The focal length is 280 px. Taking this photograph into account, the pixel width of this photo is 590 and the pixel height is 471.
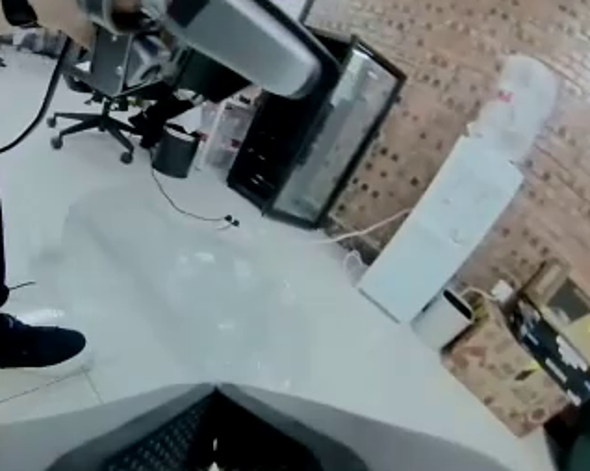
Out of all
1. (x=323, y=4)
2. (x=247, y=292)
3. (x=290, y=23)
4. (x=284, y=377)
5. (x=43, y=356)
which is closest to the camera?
(x=290, y=23)

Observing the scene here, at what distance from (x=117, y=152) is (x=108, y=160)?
0.500 ft

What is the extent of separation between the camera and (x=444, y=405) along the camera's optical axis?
96.8 cm

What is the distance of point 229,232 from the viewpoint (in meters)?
1.214

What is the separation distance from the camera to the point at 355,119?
59.01 inches

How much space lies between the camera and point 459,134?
144.3 centimetres

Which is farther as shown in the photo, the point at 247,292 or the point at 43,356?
the point at 247,292

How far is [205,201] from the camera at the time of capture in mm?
1368

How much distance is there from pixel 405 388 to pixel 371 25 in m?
1.911

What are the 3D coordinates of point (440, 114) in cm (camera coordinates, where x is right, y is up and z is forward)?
(81.3, 65.0, 146.9)

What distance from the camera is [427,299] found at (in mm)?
1238

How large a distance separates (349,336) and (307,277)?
322 mm

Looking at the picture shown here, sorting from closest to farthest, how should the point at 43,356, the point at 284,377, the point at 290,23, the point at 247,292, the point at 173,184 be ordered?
the point at 290,23
the point at 43,356
the point at 284,377
the point at 247,292
the point at 173,184

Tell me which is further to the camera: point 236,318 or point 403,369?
point 403,369

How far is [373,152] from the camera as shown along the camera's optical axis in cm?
167.3

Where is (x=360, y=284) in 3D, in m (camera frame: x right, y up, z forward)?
(0.324, -0.235, 1.384)

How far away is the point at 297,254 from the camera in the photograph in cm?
137.3

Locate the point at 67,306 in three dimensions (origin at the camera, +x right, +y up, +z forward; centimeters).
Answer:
(-52.2, -16.9, 50.1)

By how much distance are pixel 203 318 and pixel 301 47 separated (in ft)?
2.398

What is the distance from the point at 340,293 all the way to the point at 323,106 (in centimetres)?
91.5

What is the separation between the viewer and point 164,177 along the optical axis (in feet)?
4.510

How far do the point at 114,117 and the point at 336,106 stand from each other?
4.467ft

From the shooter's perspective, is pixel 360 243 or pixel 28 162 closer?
pixel 28 162
